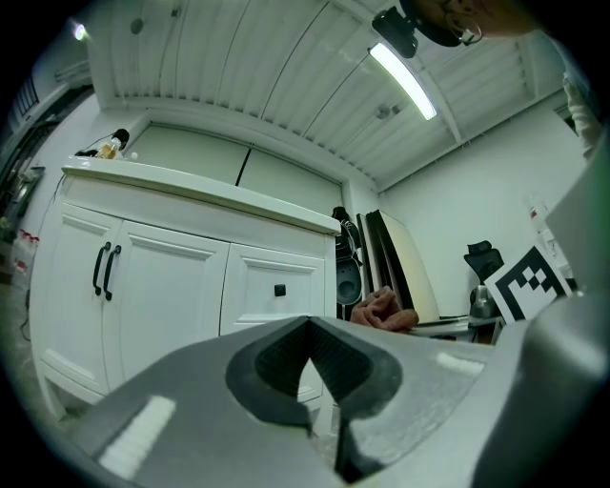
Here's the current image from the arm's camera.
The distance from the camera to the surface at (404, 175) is 2.186 meters.
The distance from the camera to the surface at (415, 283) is 1.567 meters.
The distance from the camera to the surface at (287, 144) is 1.875 meters.
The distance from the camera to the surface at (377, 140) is 1.805 meters.
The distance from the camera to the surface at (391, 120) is 1.439 meters.
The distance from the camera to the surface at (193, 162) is 1.377 meters.
